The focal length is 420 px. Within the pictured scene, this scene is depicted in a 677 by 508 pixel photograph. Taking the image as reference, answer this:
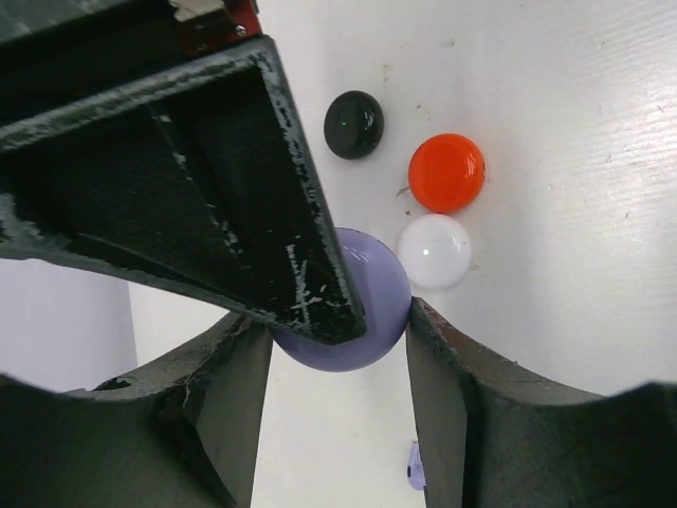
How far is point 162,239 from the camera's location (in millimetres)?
94

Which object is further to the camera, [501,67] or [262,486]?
[262,486]

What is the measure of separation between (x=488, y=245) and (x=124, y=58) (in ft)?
0.752

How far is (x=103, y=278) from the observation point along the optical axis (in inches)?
22.91

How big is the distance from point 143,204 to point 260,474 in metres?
0.411

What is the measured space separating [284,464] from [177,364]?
361 mm

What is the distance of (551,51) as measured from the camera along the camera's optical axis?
0.229 meters

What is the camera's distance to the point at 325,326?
0.112m

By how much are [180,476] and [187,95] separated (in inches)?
2.62

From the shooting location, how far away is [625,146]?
0.210 meters

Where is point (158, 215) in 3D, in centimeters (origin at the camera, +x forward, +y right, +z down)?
(9.0, -3.9, -0.9)

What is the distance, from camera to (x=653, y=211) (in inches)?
8.06

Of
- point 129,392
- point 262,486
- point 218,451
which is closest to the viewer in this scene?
point 129,392

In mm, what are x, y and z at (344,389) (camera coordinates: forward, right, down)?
(343, 4, 109)

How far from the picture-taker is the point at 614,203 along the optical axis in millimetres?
215

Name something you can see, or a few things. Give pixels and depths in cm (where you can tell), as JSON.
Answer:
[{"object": "round purple case", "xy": [371, 318], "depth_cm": 12.8}, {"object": "white case", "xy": [434, 251], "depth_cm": 26.0}, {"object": "black case", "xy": [353, 125], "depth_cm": 29.2}, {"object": "tiny purple earbud", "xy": [415, 466]}, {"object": "red case", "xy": [446, 171], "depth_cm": 25.4}]

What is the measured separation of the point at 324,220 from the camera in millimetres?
96

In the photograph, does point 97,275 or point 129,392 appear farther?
point 97,275
